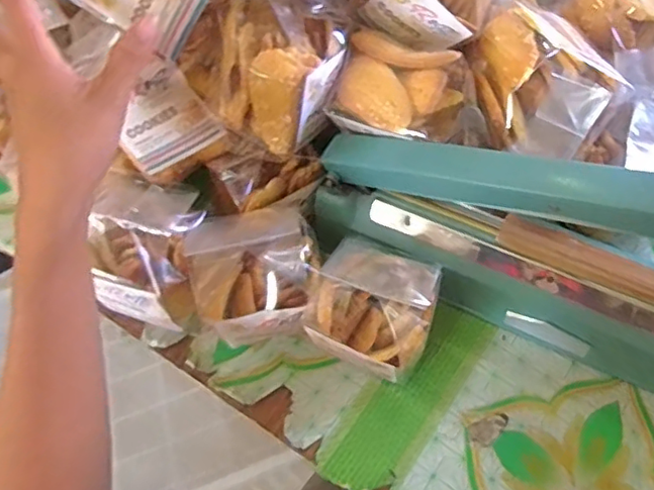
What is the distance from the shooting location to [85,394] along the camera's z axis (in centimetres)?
41.0

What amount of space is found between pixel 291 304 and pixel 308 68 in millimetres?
168

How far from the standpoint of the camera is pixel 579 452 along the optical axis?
1.427 feet

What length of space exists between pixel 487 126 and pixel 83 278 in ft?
0.926

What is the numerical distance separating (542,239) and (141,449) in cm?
89.3

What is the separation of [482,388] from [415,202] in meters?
0.157

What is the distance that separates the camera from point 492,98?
0.429m

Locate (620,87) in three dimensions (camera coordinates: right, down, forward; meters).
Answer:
(0.211, -0.114, 0.394)

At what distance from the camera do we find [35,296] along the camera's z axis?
38.3cm

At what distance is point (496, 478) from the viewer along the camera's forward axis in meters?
0.441

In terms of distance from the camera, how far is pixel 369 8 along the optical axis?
464 mm

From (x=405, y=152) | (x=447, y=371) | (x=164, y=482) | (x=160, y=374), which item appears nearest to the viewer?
(x=405, y=152)

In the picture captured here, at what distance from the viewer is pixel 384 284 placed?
43.8 cm

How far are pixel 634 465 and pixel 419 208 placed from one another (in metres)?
0.253

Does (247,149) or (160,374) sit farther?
(160,374)

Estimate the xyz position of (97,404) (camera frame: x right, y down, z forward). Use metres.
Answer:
(-0.134, 0.096, 0.415)

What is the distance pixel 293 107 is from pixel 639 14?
267mm

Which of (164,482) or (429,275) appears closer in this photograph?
(429,275)

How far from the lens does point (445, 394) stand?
0.475 meters

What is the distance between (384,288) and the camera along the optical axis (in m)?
0.436

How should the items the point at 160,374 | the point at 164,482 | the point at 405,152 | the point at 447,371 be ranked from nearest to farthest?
the point at 405,152 → the point at 447,371 → the point at 164,482 → the point at 160,374

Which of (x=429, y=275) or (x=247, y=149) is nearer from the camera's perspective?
(x=429, y=275)

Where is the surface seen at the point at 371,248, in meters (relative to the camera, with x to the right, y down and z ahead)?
(0.036, 0.002, 0.451)
